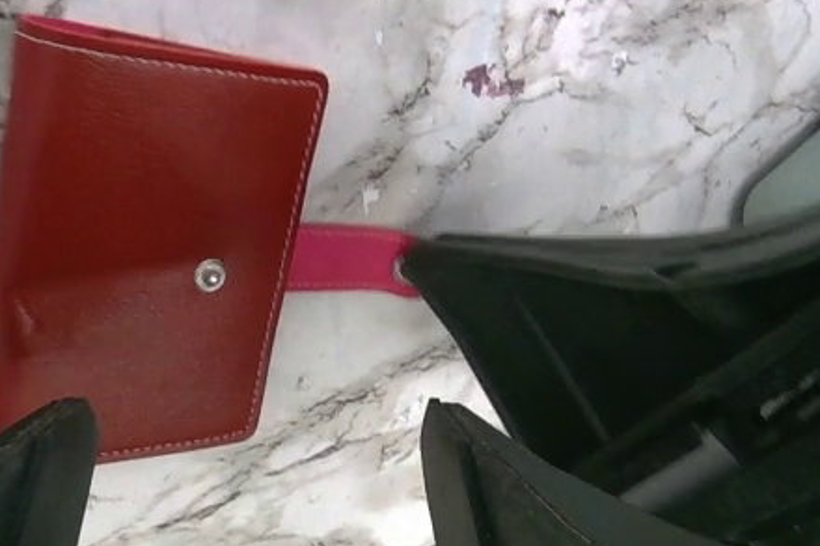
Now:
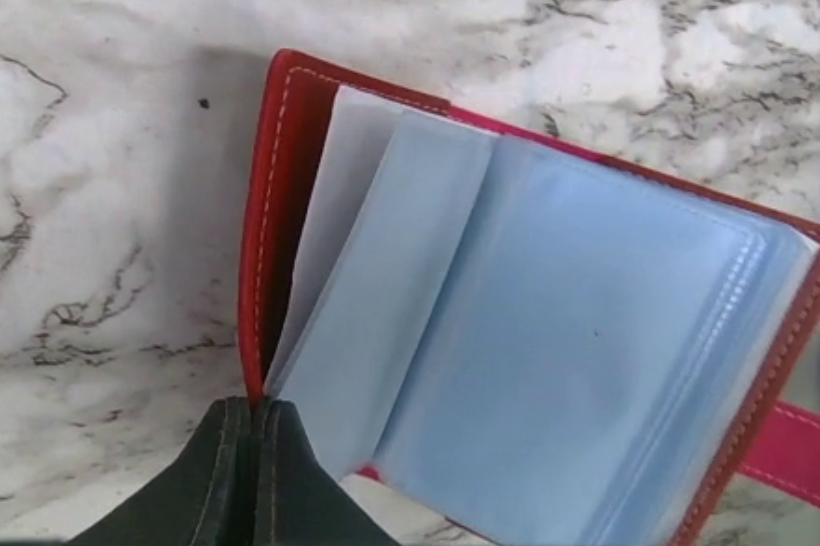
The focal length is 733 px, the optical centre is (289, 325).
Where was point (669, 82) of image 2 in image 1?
out of view
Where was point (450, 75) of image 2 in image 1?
out of view
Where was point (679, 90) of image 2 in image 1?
out of view
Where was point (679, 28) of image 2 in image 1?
out of view
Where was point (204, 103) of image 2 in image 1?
out of view
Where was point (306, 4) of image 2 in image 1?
out of view
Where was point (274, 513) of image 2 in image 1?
on the gripper
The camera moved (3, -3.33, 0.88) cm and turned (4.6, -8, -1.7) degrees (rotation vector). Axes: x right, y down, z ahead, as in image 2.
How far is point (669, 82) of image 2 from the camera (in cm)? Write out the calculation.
Same point in image 1: out of view, so can't triangulate
Depth ≈ 19.6 cm
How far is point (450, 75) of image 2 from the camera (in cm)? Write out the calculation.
Same point in image 1: out of view, so can't triangulate
Depth ≈ 17.1 cm
